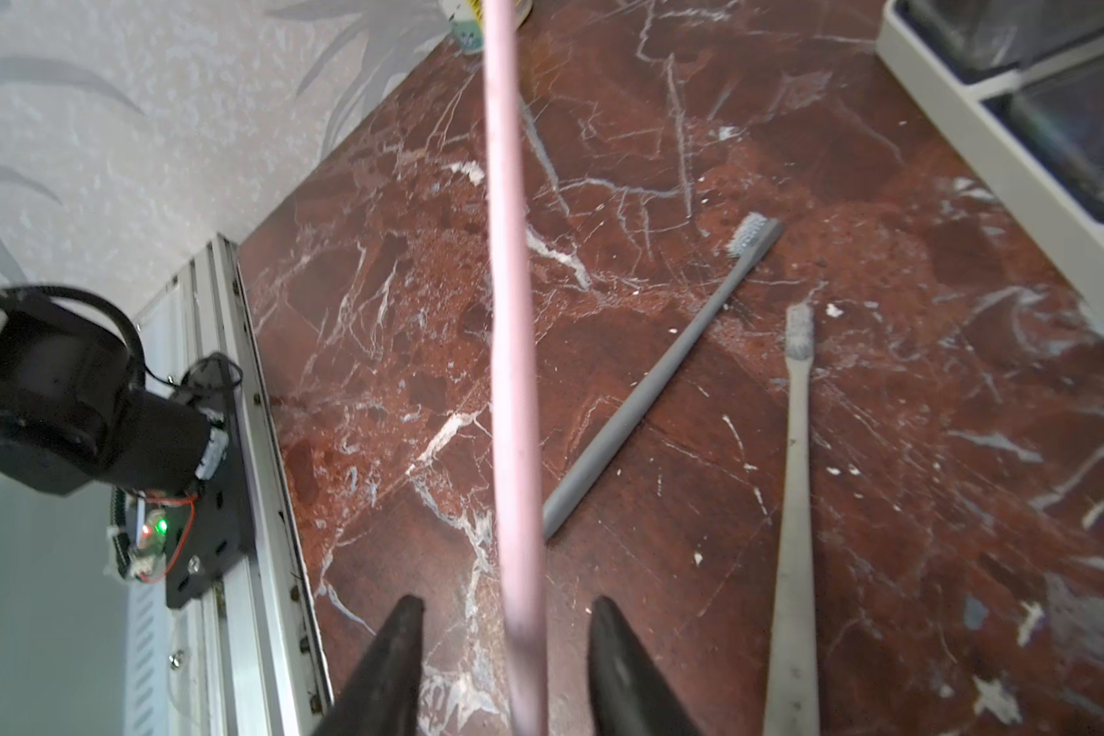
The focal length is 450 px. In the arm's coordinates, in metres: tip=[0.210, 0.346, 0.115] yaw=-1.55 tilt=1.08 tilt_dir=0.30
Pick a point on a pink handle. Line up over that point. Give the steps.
Pink handle: pixel (522, 504)
Spot straight below the gripper: (628, 633)
Gap right in the image ≈ 0.017 m, ignoring height (the point only appears left of the landing spot because of the viewpoint)
Gap up in the image ≈ 0.013 m
Image right, in the arm's axes = (cos(yaw), sin(yaw)) = (cos(-1.55), sin(-1.55)) = (0.021, -1.000)
Image up, in the arm's axes = (-sin(yaw), cos(yaw)) = (1.000, 0.021)
Move = gap right × image right + gap up × image up = 0.017 × (0.021, -1.000) + 0.013 × (1.000, 0.021) = (0.013, -0.017) m
Goal = tip + move = (0.210, 0.346) + (0.013, -0.017) = (0.223, 0.329) m
Distance to move = √(0.013² + (-0.017)²) = 0.021 m
Already lined up (within 0.02 m)? 0.021 ≥ 0.02, so no
